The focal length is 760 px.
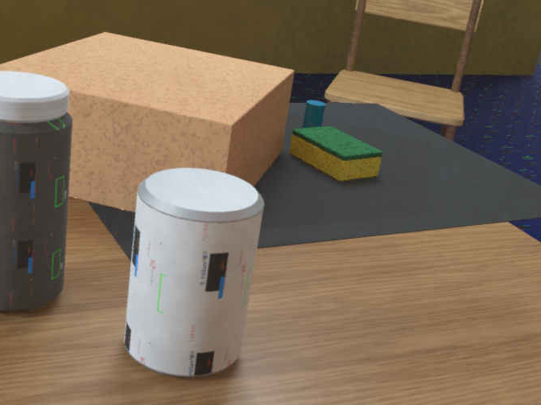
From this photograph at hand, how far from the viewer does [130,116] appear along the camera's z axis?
2.075ft

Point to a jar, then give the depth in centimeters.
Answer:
[11,190], 45.4 centimeters

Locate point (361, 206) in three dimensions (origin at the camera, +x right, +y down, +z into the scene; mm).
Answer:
(90, 4, 757)

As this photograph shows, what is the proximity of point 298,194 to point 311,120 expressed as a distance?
16.6 cm

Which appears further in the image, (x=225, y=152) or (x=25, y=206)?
(x=225, y=152)

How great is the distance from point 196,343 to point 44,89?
7.02 inches

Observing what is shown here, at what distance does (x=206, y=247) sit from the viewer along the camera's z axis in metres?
0.420

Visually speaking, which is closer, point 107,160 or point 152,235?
point 152,235

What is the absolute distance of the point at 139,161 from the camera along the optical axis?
2.115 ft

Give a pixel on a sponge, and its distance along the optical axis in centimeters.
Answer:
(335, 153), 81.3 centimeters

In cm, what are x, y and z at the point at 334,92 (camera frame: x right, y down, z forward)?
(20.2, -34.9, 239.8)

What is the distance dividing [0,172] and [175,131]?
0.659 feet

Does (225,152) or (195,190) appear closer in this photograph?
(195,190)

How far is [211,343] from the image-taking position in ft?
1.468

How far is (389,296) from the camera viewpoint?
0.592m

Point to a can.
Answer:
[191,271]

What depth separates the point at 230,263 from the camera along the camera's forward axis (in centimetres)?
43.1

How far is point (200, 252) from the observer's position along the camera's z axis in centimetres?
42.0

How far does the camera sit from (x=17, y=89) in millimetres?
453

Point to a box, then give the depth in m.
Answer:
(161, 112), 0.625 m

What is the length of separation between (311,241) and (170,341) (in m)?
0.244
